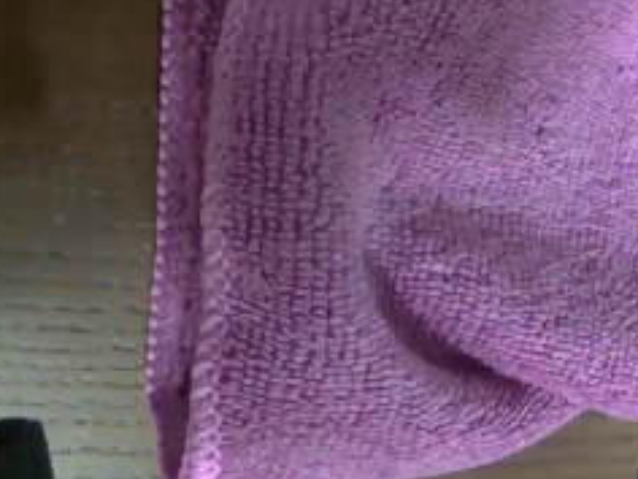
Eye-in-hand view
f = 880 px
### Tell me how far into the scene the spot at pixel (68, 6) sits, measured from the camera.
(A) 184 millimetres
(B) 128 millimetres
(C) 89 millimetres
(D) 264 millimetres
B

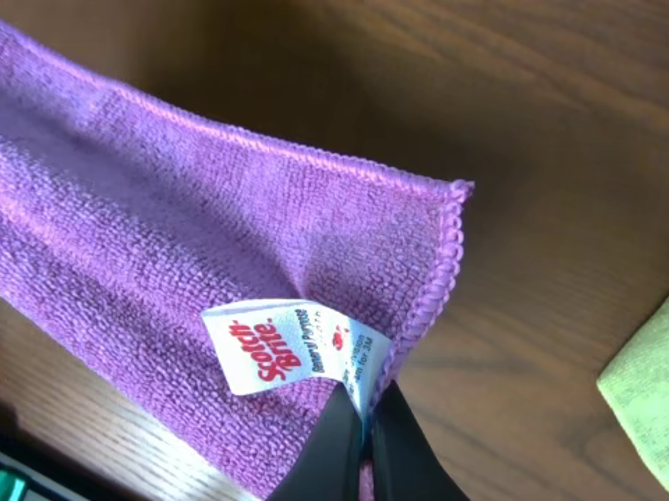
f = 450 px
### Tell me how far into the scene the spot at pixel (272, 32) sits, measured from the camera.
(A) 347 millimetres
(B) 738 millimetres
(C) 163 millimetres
A

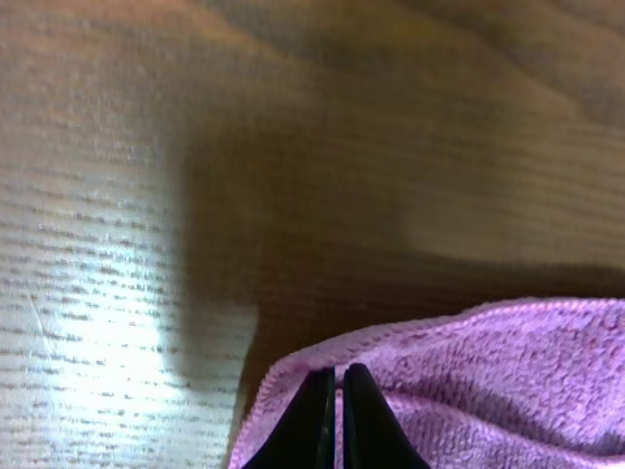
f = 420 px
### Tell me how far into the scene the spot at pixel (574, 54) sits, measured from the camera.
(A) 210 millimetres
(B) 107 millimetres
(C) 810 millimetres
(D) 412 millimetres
B

